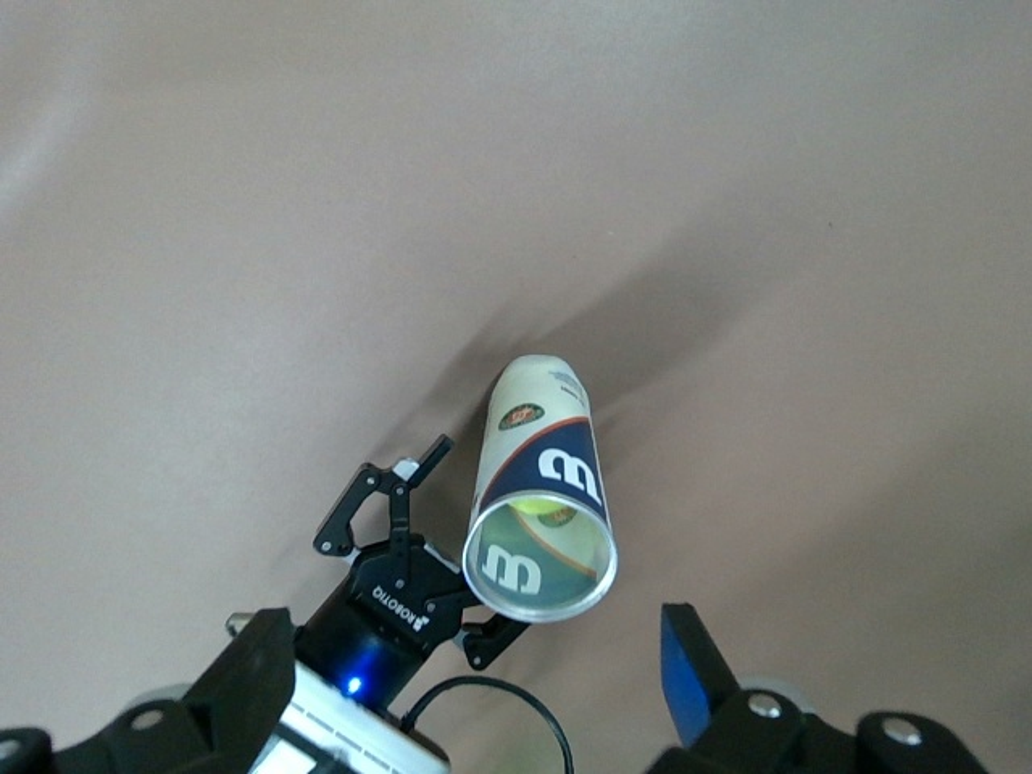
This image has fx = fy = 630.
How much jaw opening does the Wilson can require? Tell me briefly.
I'd put it at 6.1 centimeters.
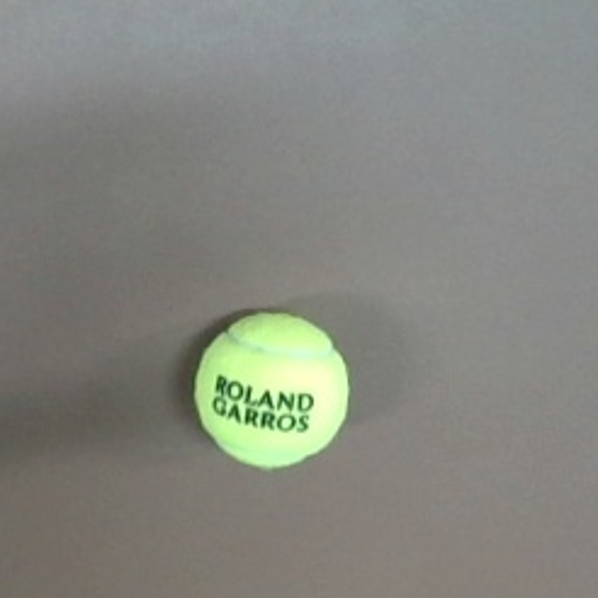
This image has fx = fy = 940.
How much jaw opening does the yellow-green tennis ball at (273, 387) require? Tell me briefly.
I'd put it at 6.5 centimeters.
